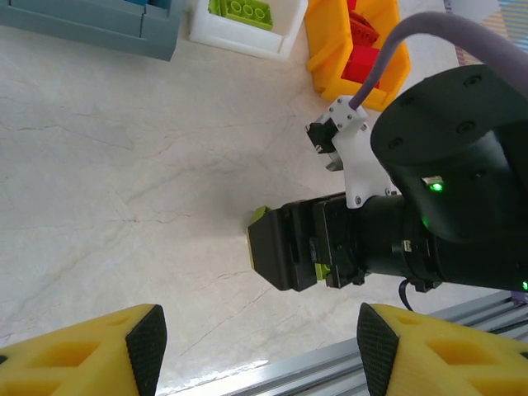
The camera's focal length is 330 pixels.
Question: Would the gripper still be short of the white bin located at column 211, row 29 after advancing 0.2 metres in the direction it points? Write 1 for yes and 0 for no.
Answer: 1

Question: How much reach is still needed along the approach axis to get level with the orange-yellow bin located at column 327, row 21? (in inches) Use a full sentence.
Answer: The forward offset of the orange-yellow bin located at column 327, row 21 from the gripper's fingertips along the gripper's axis is 16.1 inches.

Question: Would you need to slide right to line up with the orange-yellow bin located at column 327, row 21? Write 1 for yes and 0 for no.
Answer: 1

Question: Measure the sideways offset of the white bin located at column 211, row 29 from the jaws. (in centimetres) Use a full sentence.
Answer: The off-center distance of the white bin located at column 211, row 29 from the gripper centerline is 4.9 centimetres left.

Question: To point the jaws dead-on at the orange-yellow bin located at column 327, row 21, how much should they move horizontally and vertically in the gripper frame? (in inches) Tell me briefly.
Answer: Move the gripper 3.5 inches right and 3.8 inches up.

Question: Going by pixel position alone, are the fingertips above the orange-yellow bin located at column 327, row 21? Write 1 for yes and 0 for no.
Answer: 0.

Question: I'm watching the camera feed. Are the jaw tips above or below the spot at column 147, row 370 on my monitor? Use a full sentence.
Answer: The jaw tips appear above the spot at column 147, row 370 in the 2D image.

